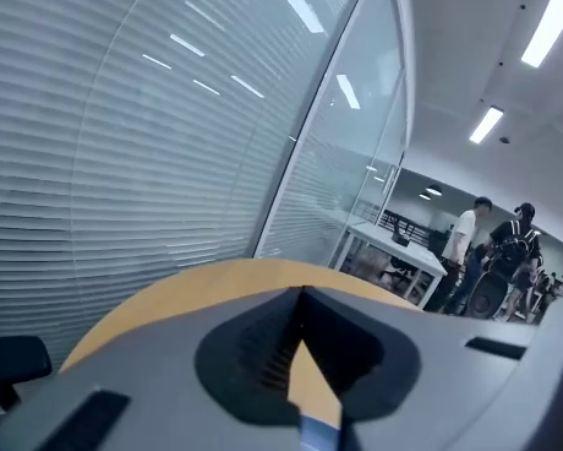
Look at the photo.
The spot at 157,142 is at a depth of 30.7 cm.
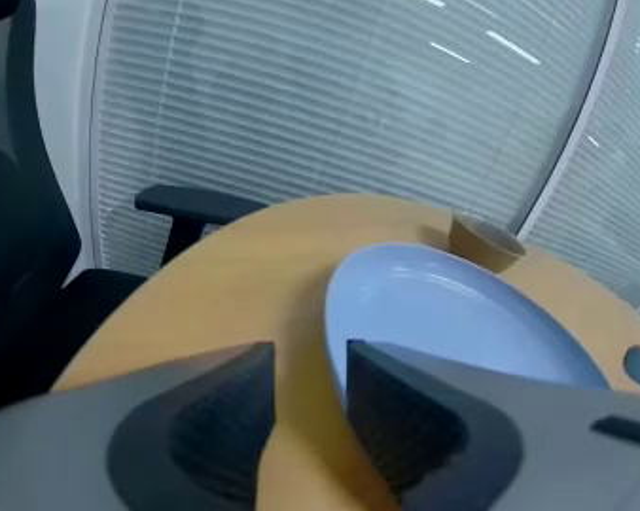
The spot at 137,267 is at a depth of 72.5 cm.
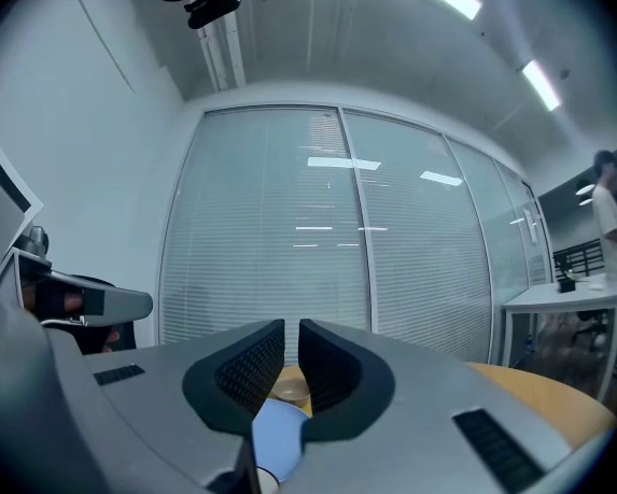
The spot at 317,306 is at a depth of 75.0 cm.
